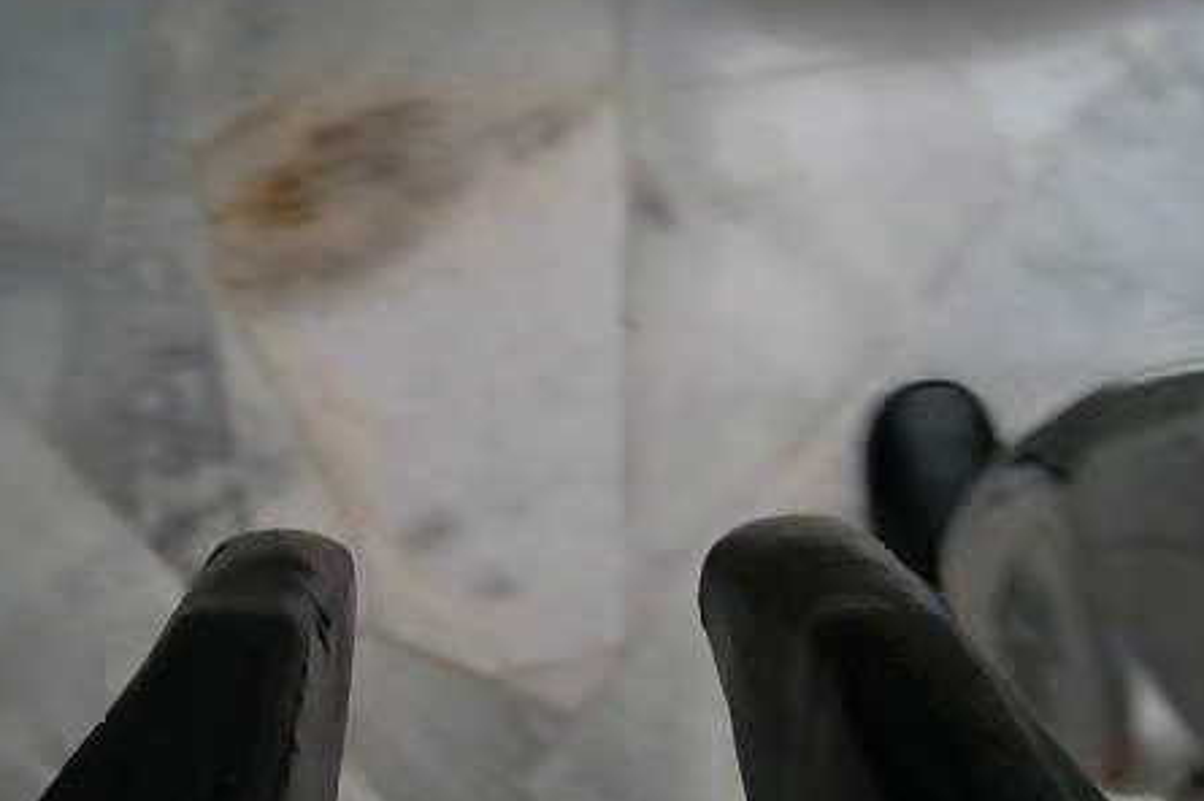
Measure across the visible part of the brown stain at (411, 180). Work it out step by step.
True size ≈ 18.8 cm
Endpoints: (211, 216), (528, 160)
Apparent size = √((528 − 211)² + (216 − 160)²) = 322 px
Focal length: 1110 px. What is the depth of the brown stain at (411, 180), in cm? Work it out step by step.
Distance = focal length × true size ÷ apparent size = 1110 × 18.8 ÷ 322 = 64.8 cm
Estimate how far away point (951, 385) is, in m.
0.569
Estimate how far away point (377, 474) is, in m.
0.638
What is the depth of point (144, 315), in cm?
65.8
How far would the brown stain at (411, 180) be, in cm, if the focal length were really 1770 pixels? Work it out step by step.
Distance = focal length × true size ÷ apparent size = 1770 × 18.8 ÷ 322 = 103.3 cm
